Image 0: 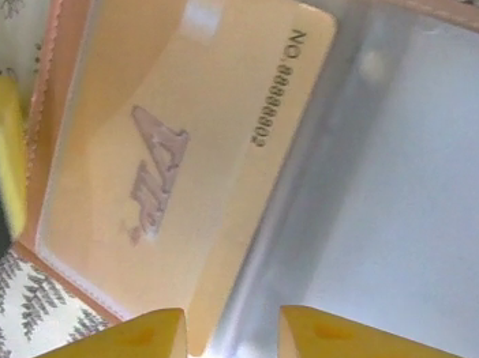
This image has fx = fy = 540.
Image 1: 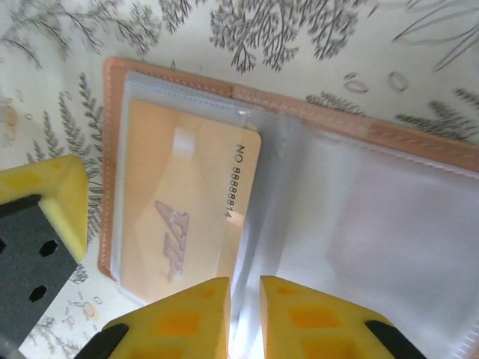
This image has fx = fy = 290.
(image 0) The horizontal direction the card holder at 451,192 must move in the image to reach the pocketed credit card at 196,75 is left.
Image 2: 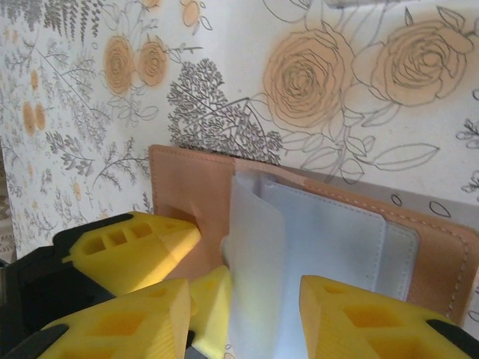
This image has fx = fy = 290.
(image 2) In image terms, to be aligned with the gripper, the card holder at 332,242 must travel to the left.
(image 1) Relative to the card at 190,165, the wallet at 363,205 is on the right in the image.
